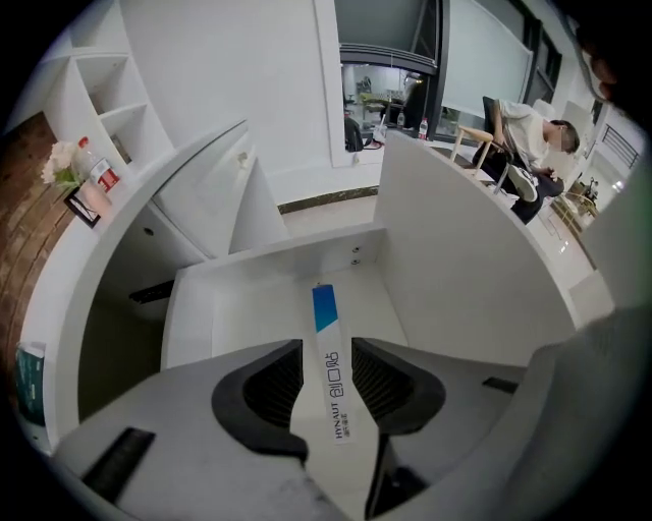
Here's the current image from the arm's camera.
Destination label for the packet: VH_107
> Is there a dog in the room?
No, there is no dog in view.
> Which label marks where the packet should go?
VH_107
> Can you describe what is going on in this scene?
A gripper with two black ridged fingers is positioned over an open white compartment, with a long white and blue packet between its fingers. To the left are white shelves, a bottle with a red cap and some pale flowers. In the background, a person in a light top is sitting on a chair near some windows.
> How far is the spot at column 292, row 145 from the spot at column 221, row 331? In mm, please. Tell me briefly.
It's about 1028mm.
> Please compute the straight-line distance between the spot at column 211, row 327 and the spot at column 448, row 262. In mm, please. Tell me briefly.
Looks like 305mm.
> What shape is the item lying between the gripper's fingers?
It is a long, narrow rectangle.
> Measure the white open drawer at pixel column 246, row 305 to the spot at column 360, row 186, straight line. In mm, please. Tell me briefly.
About 1211mm.
